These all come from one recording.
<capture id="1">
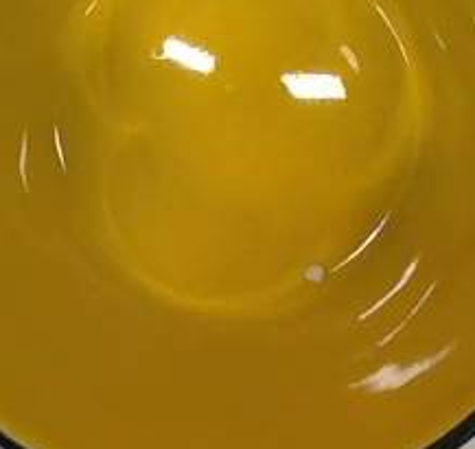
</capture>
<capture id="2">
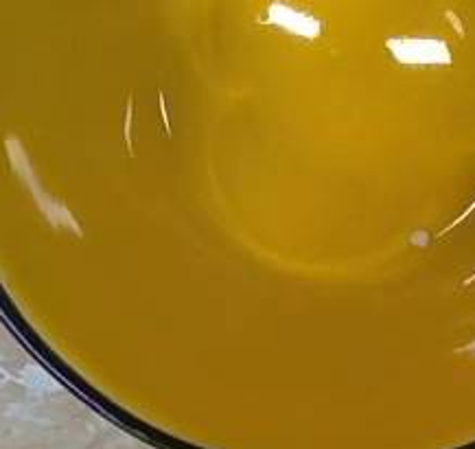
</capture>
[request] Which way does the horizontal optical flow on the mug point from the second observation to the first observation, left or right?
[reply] Left
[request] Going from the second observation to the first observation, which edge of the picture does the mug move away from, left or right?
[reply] Right
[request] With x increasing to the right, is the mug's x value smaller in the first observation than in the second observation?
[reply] Yes
